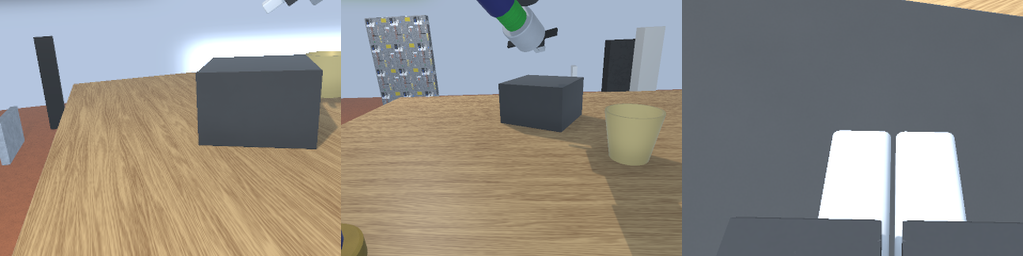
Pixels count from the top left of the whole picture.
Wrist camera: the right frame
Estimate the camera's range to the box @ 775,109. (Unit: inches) I'd say 6.6in.
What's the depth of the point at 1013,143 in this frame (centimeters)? Roughly 17.6cm.
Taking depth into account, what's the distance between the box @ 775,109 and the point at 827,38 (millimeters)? Estimated: 34mm.
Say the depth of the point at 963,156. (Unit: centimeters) 17.2cm or so.
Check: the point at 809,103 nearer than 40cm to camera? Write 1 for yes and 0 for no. 1
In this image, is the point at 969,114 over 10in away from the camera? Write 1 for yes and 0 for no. 0
